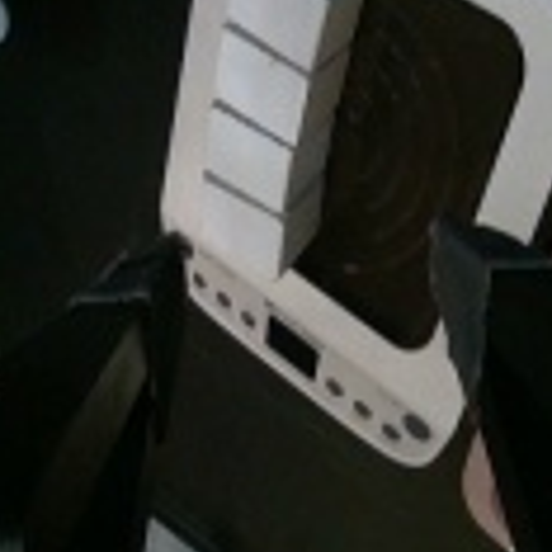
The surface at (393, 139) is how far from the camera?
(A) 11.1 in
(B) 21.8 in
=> A
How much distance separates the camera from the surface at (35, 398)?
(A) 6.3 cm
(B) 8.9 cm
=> B
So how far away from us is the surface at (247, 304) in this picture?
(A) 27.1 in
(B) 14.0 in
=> B
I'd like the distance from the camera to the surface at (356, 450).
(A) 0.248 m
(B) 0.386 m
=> B
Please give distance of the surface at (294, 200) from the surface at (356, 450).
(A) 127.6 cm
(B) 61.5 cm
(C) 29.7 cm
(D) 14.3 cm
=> D
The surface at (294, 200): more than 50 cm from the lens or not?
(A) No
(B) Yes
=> A
